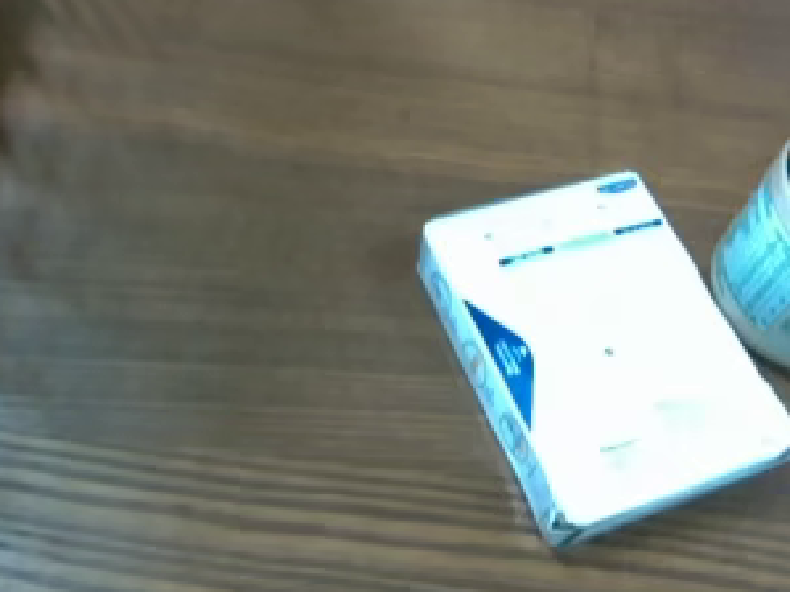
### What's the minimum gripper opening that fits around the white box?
Around 3.2 in

